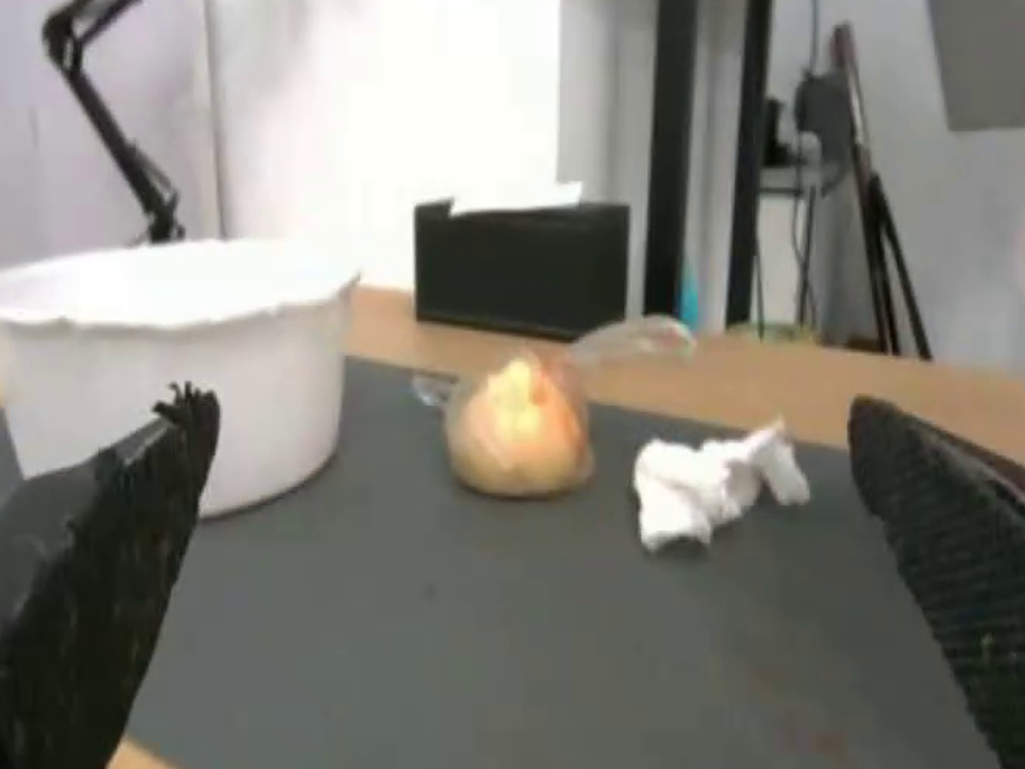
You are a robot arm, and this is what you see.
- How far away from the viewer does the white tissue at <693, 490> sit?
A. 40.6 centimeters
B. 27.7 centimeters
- A
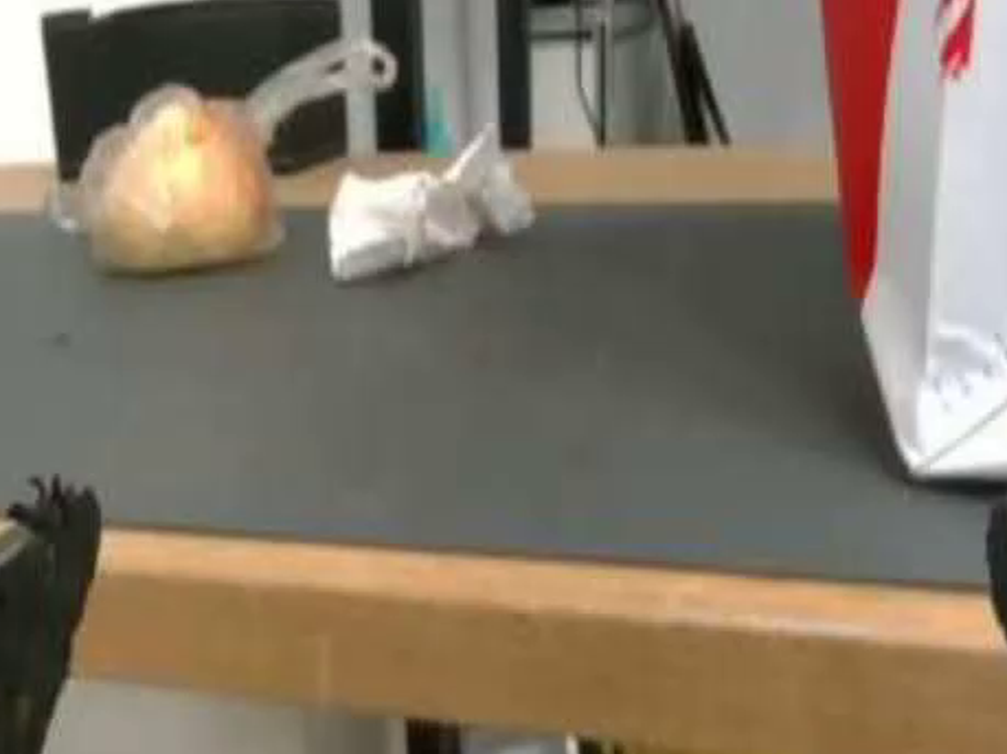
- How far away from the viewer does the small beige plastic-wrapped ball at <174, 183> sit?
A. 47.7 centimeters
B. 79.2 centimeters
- A
